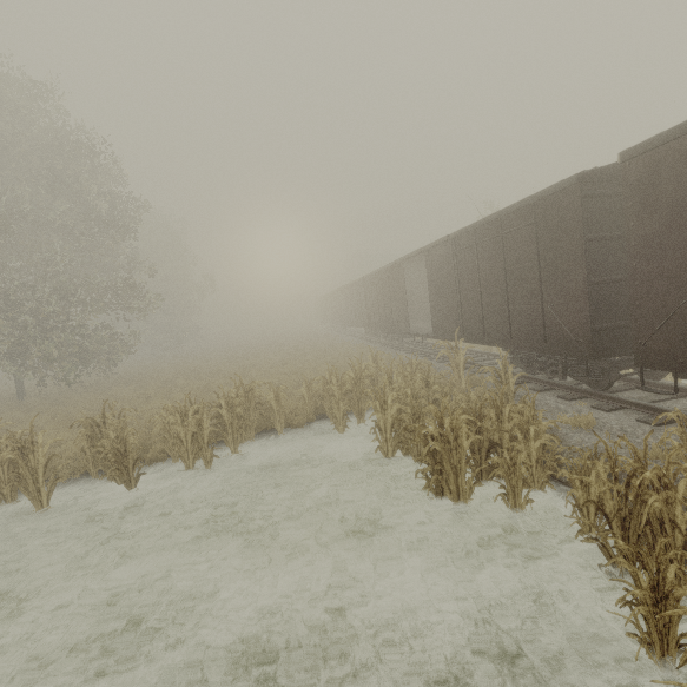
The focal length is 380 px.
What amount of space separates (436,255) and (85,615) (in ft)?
42.5

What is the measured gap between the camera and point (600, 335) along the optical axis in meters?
7.41

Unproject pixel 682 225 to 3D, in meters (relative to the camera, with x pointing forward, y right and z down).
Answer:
(5.35, 5.02, -1.74)

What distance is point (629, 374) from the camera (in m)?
7.88

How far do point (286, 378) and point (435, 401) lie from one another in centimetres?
811

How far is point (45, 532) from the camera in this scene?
25.2ft

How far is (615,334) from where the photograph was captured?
747cm

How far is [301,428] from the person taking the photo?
1164 centimetres

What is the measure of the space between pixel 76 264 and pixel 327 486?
22.0 m

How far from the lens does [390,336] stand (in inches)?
922

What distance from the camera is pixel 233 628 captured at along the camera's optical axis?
194 inches

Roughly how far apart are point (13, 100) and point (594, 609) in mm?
28014

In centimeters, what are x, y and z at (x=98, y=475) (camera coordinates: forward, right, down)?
(957, -599, 322)

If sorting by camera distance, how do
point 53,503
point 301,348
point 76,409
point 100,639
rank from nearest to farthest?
point 100,639 → point 53,503 → point 76,409 → point 301,348

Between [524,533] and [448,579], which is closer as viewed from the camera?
[448,579]

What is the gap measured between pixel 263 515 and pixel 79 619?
2897 mm

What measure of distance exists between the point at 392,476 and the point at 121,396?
49.9 ft

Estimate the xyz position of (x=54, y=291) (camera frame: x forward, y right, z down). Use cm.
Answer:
(1950, -1453, -265)

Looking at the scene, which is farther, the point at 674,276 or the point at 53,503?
the point at 53,503

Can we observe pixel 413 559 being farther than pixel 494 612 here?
Yes

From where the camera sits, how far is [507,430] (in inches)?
262

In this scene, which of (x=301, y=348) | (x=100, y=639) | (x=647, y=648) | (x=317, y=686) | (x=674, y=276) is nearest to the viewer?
(x=647, y=648)

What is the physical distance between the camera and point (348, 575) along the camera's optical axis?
18.2 ft
